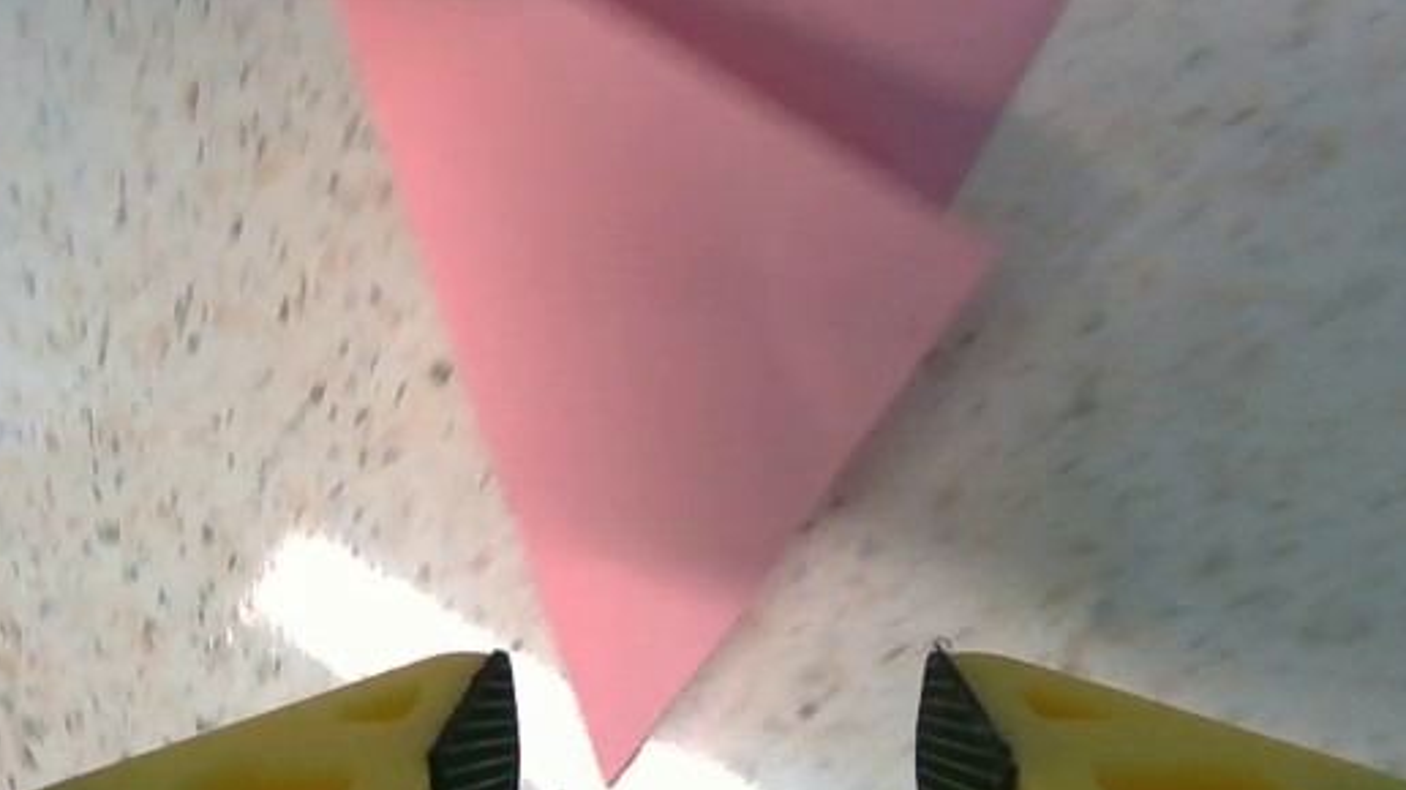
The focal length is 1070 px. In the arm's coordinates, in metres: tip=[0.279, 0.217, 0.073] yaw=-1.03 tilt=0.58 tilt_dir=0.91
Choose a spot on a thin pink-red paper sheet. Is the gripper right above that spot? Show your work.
Thin pink-red paper sheet: at (688, 137)
Where the gripper would land: (819, 577)
Gap right in the image ≈ -0.018 m
Gap up in the image ≈ 0.066 m
Image right, in the arm's axes = (cos(yaw), sin(yaw)) = (cos(-1.03), sin(-1.03)) = (0.515, -0.857)
Image up, in the arm's axes = (-sin(yaw), cos(yaw)) = (0.857, 0.515)
Move = gap right × image right + gap up × image up = -0.018 × (0.515, -0.857) + 0.066 × (0.857, 0.515) = (0.047, 0.049) m
Goal = tip + move = (0.279, 0.217) + (0.047, 0.049) = (0.326, 0.266) m
Distance to move = √(0.047² + 0.049²) = 0.068 m
Lined up (within 0.02 m)? 0.068 ≥ 0.02, so no
